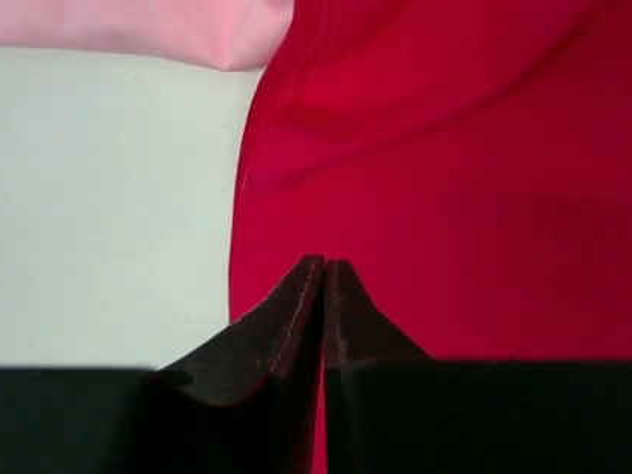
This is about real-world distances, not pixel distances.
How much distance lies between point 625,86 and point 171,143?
0.22 metres

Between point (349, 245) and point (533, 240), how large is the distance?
0.09 m

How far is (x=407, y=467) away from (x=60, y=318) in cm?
40.0

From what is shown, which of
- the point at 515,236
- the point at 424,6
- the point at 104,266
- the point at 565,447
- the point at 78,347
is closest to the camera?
the point at 565,447

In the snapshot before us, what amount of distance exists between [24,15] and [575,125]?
0.28 meters

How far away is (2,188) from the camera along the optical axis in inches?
14.79

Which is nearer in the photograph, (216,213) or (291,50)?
(291,50)

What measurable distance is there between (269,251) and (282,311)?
0.678ft

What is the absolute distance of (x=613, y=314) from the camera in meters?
0.25

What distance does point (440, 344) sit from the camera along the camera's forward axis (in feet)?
0.94

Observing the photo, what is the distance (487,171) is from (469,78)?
0.138 ft

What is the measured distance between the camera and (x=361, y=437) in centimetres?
3.3

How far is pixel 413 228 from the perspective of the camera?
0.28 metres

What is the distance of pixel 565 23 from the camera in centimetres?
21.9

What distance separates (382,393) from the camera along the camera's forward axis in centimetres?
3.4

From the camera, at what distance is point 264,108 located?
27.6cm

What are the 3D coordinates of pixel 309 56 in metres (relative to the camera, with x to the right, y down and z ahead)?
(-0.002, -0.078, 0.250)

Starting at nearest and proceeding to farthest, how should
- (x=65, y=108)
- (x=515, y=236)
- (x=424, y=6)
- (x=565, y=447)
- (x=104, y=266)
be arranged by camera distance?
(x=565, y=447) → (x=424, y=6) → (x=515, y=236) → (x=65, y=108) → (x=104, y=266)

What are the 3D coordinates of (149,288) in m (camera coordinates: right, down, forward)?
(-0.098, 0.030, 0.355)

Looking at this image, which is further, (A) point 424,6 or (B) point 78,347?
(B) point 78,347

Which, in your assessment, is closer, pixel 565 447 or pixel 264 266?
pixel 565 447

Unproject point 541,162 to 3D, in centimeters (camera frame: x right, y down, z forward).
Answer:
(9.6, -3.2, 24.5)

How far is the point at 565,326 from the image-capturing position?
262mm
